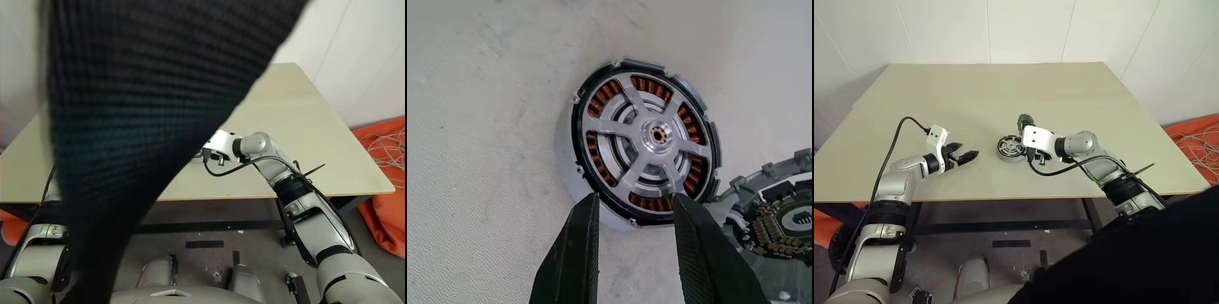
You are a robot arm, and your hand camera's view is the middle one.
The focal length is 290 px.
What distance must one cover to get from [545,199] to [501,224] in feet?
0.079

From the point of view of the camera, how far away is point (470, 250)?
125 mm

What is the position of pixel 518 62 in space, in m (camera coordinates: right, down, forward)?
(-0.050, -0.050, 0.160)

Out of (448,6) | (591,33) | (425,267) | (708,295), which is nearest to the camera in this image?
(708,295)

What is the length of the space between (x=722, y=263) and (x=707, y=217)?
1.8 cm

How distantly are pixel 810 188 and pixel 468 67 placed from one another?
0.173 meters

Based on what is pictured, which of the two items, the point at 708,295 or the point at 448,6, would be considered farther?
the point at 448,6

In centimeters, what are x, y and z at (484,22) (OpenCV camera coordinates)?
(-6.8, -7.1, 15.7)

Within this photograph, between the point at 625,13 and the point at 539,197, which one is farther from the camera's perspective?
the point at 625,13

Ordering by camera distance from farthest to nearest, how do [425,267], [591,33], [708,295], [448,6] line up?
[591,33]
[448,6]
[425,267]
[708,295]

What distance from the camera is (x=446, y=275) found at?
0.118 meters

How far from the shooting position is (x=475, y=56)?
0.490ft

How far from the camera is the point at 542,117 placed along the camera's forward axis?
157mm

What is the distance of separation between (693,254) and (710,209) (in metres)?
0.060

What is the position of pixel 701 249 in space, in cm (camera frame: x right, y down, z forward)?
(2.3, 2.4, 7.2)

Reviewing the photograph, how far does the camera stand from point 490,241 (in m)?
0.129

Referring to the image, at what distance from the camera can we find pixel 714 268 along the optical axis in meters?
0.065

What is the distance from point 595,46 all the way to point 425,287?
6.31 inches

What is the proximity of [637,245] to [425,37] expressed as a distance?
152 mm

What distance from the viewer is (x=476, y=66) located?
0.148 meters

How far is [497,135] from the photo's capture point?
143 mm

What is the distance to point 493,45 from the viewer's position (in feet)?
0.510

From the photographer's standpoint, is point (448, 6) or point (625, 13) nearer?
point (448, 6)
